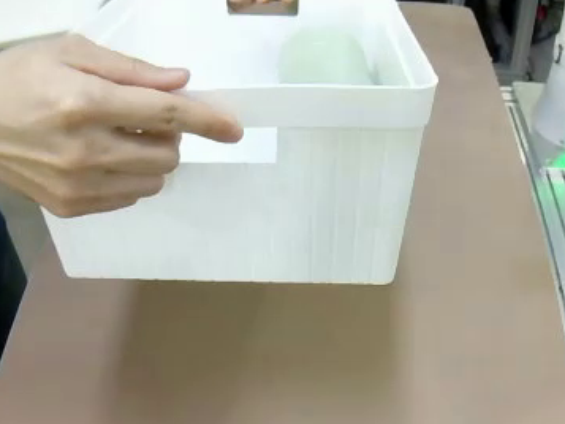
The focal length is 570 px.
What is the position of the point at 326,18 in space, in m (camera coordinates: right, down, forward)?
(0.045, -0.196, 0.558)

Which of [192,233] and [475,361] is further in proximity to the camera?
[475,361]

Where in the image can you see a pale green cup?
[325,57]

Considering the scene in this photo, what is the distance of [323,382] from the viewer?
0.529 meters

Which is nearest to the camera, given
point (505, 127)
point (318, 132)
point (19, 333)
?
point (318, 132)

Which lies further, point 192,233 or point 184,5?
point 184,5

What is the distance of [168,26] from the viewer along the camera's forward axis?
22.20 inches

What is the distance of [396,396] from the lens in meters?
0.513

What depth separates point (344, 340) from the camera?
21.97 inches

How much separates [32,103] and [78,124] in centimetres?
2.5

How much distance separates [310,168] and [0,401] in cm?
42.6

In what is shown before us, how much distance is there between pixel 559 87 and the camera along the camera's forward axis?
88.5 centimetres

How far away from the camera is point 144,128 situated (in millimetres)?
266

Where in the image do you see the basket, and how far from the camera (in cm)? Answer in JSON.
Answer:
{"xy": [249, 201], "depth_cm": 36.1}

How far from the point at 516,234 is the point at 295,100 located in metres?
0.429

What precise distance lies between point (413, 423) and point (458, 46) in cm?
65.3

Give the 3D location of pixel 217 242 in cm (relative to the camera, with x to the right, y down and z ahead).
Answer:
(-4.3, 2.0, 38.2)

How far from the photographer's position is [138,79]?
0.267 metres

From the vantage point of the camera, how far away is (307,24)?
1.851 ft
